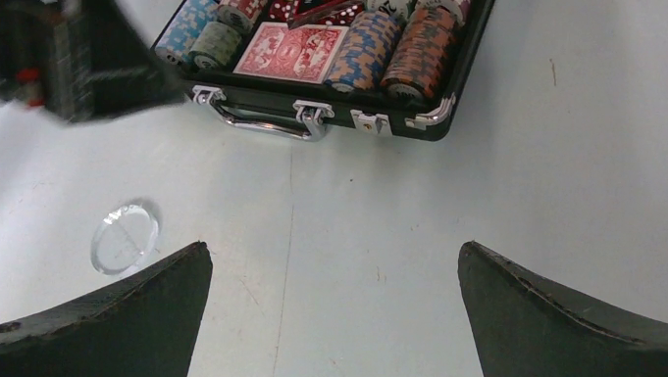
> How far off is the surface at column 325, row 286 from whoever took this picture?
28.9 centimetres
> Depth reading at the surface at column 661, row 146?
26.1 centimetres
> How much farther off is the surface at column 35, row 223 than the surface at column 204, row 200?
5.4 centimetres
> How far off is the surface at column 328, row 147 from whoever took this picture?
34.1 centimetres
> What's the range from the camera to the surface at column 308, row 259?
30.2 centimetres
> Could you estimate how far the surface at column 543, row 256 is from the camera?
25.4 centimetres
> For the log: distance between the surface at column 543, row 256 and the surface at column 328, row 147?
17.5 centimetres
